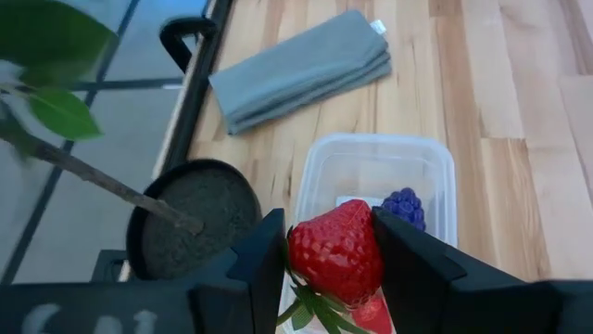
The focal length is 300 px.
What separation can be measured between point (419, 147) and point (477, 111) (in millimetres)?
147

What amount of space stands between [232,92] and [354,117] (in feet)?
0.546

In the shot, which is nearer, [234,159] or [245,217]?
[245,217]

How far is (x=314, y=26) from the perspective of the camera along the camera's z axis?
17.31 inches

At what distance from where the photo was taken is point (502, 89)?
35.1 cm

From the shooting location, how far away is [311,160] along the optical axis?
0.271m

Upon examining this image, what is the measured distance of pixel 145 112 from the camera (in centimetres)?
163.6

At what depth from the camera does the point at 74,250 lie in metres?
1.379

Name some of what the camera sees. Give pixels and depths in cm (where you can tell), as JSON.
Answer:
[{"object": "strawberry", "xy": [335, 252], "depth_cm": 8.5}, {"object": "black plant pot", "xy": [190, 223], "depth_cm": 25.2}, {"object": "clear tupperware", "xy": [435, 167]}]

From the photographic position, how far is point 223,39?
0.488 m

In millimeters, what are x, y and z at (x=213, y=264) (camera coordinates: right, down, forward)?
(-19, 21, 66)

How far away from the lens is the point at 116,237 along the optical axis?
1350 mm

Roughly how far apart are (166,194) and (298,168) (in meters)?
0.151

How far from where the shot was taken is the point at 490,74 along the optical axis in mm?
362

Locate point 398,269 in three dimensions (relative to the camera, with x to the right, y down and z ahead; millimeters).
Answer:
(26, 26, 80)

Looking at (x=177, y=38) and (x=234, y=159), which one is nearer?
(x=234, y=159)

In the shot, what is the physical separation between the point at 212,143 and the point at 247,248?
13.92 inches

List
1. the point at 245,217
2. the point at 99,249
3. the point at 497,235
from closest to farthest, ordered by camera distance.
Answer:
1. the point at 245,217
2. the point at 497,235
3. the point at 99,249
